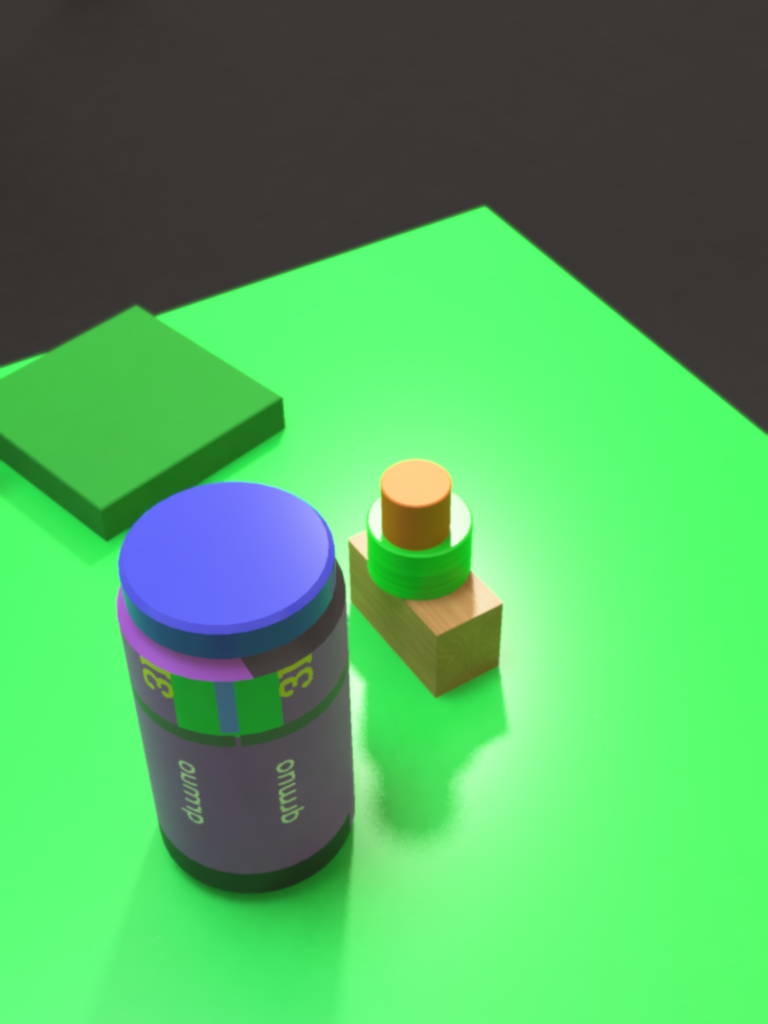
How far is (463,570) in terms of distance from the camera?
584mm

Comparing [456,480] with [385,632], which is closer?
[385,632]

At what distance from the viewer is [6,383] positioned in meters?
0.718

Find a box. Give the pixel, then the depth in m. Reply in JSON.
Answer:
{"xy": [129, 419], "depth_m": 0.697}

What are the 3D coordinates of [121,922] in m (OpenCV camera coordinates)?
(-0.094, 0.147, 0.522)

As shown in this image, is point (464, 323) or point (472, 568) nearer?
point (472, 568)

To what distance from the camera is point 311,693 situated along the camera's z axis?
0.464 meters

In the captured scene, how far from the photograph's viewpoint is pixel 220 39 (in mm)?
2820

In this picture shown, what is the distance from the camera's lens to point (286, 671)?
44.9 centimetres

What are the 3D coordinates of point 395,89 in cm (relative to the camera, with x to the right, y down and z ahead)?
(2.1, -77.1, 266.2)

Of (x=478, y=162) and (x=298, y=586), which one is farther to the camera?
(x=478, y=162)

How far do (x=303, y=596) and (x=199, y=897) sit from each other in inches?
5.90

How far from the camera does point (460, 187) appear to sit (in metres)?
2.408

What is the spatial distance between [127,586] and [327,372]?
0.327m

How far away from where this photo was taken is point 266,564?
452 mm

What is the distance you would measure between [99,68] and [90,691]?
2.356m

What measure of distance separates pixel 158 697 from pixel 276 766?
4.7cm

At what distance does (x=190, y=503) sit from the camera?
0.473 meters

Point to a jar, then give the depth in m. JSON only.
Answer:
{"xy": [241, 682], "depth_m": 0.445}
